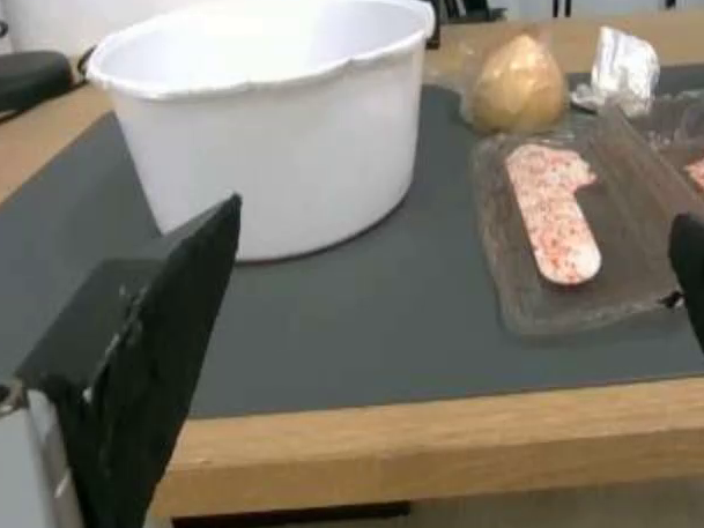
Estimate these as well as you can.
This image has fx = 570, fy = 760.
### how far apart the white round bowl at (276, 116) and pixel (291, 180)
32 mm

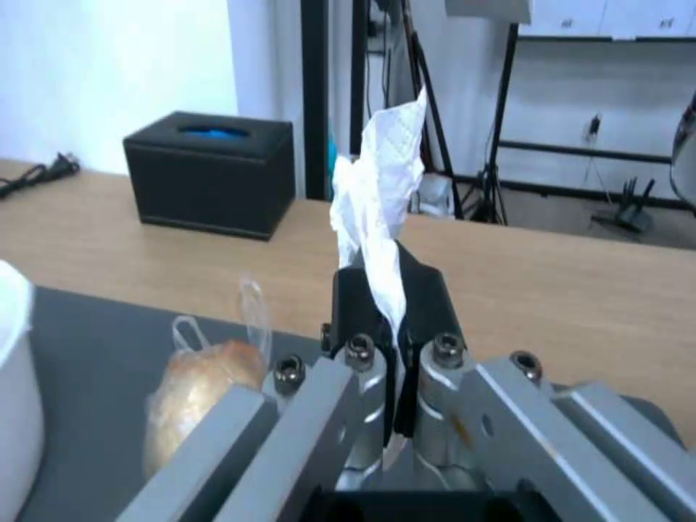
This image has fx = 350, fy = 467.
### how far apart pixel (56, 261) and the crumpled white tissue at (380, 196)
485 mm

